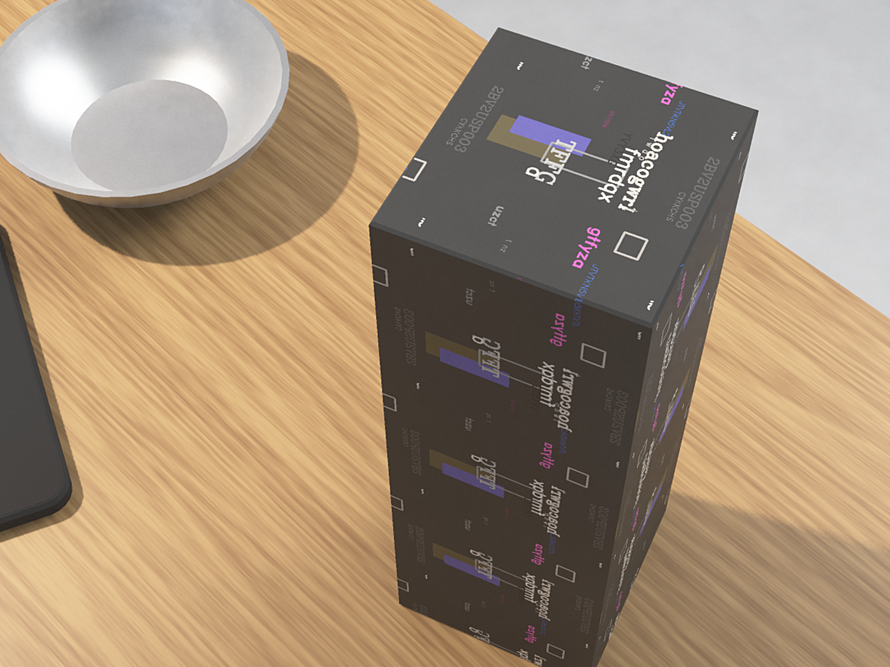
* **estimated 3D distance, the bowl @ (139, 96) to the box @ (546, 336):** 35.3 cm.
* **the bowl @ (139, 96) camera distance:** 63.9 cm.
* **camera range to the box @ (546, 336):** 34.1 cm.
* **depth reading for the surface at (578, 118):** 35.6 cm.
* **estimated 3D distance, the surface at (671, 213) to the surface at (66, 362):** 30.1 cm.
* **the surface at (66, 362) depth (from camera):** 56.3 cm.
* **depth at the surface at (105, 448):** 54.1 cm.
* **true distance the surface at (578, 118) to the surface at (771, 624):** 22.1 cm.
